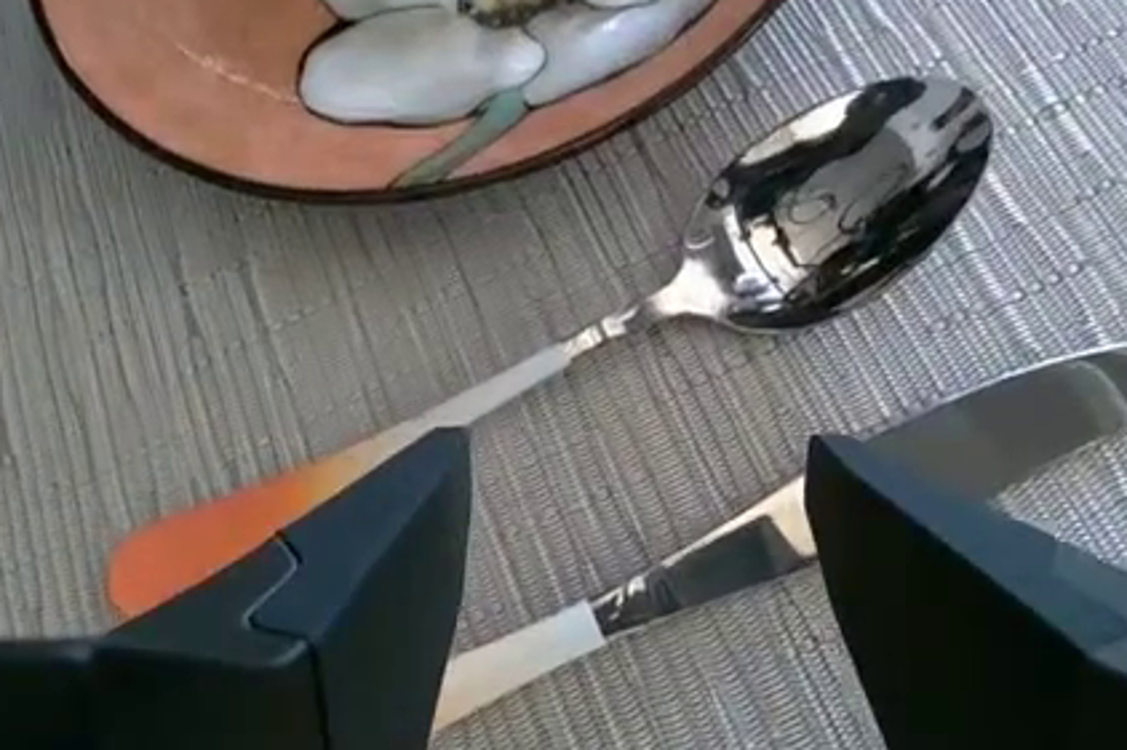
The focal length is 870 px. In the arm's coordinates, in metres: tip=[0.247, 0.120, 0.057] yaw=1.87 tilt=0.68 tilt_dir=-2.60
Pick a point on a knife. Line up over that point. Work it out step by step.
Knife: pixel (1005, 428)
Spot straight below the gripper: (680, 512)
Gap right in the image ~ 0.064 m
Gap up in the image ~ 0.016 m
Image right, in the arm's axes = (cos(yaw), sin(yaw)) = (cos(1.87), sin(1.87)) = (-0.295, 0.956)
Image up, in the arm's axes = (-sin(yaw), cos(yaw)) = (-0.956, -0.295)
Move = gap right * image right + gap up * image up = 0.064 * (-0.295, 0.956) + 0.016 * (-0.956, -0.295) = (-0.034, 0.056) m
Goal = tip + move = (0.247, 0.120) + (-0.034, 0.056) = (0.213, 0.176) m
Length of the move = sqrt((-0.034)**2 + 0.056**2) = 0.066 m
Lined up before moving (within 0.02 m)? 0.066 >= 0.02, so no
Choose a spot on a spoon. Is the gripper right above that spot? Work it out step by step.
Spoon: pixel (826, 209)
Spot straight below the gripper: (680, 512)
Gap right in the image ~ 0.033 m
Gap up in the image ~ 0.063 m
Image right, in the arm's axes = (cos(yaw), sin(yaw)) = (cos(1.87), sin(1.87)) = (-0.295, 0.956)
Image up, in the arm's axes = (-sin(yaw), cos(yaw)) = (-0.956, -0.295)
Move = gap right * image right + gap up * image up = 0.033 * (-0.295, 0.956) + 0.063 * (-0.956, -0.295) = (-0.070, 0.013) m
Goal = tip + move = (0.247, 0.120) + (-0.070, 0.013) = (0.177, 0.133) m
Length of the move = sqrt((-0.070)**2 + 0.013**2) = 0.071 m
Lined up (within 0.02 m)? 0.071 >= 0.02, so no
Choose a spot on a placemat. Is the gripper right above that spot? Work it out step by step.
Placemat: pixel (62, 334)
Spot straight below the gripper: (680, 512)
Gap right in the image ~ -0.151 m
Gap up in the image ~ 0.046 m
Image right, in the arm's axes = (cos(yaw), sin(yaw)) = (cos(1.87), sin(1.87)) = (-0.295, 0.956)
Image up, in the arm's axes = (-sin(yaw), cos(yaw)) = (-0.956, -0.295)
Move = gap right * image right + gap up * image up = -0.151 * (-0.295, 0.956) + 0.046 * (-0.956, -0.295) = (0.001, -0.158) m
Goal = tip + move = (0.247, 0.120) + (0.001, -0.158) = (0.248, -0.038) m
Length of the move = sqrt(0.001**2 + (-0.158)**2) = 0.158 m
Lined up (within 0.02 m)? 0.158 >= 0.02, so no
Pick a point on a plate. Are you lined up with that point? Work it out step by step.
Plate: pixel (364, 20)
Spot straight below the gripper: (680, 512)
Gap right in the image ~ -0.077 m
Gap up in the image ~ 0.127 m
Image right, in the arm's axes = (cos(yaw), sin(yaw)) = (cos(1.87), sin(1.87)) = (-0.295, 0.956)
Image up, in the arm's axes = (-sin(yaw), cos(yaw)) = (-0.956, -0.295)
Move = gap right * image right + gap up * image up = -0.077 * (-0.295, 0.956) + 0.127 * (-0.956, -0.295) = (-0.099, -0.111) m
Goal = tip + move = (0.247, 0.120) + (-0.099, -0.111) = (0.148, 0.009) m
Length of the move = sqrt((-0.099)**2 + (-0.111)**2) = 0.149 m
Lined up (within 0.02 m)? 0.149 >= 0.02, so no
